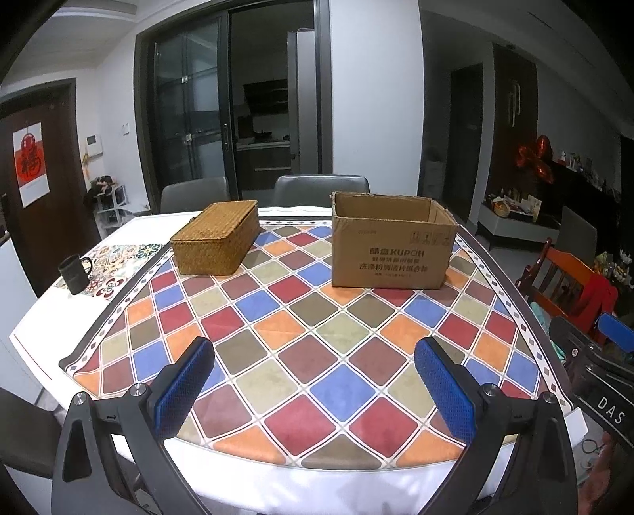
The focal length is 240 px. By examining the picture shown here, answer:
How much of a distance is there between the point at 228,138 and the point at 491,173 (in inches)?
101.29

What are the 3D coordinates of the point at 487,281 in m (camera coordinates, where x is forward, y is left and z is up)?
(0.483, -0.421, -0.030)

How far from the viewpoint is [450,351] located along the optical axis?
33.7cm

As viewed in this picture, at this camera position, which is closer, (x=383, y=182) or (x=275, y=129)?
(x=383, y=182)

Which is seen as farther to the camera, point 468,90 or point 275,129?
point 275,129

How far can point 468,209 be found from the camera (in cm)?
255.9

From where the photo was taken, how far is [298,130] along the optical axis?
1595 mm

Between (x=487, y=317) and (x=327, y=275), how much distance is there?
353 millimetres

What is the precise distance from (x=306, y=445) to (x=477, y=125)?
10.854ft

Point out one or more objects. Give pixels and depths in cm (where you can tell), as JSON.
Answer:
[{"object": "mug", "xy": [74, 273]}, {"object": "cardboard box", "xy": [390, 254], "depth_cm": 42.8}, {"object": "lidded basket", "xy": [216, 242], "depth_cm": 48.7}]

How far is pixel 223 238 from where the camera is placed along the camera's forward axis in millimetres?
484

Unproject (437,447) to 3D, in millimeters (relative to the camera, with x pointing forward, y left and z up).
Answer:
(210, -151, -219)

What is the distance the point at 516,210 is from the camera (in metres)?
1.790

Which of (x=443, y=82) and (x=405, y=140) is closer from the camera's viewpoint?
(x=405, y=140)

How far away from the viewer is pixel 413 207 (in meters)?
0.516

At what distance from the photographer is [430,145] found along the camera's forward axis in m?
3.165

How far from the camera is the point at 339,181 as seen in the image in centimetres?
89.4

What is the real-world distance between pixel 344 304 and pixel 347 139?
1311 mm
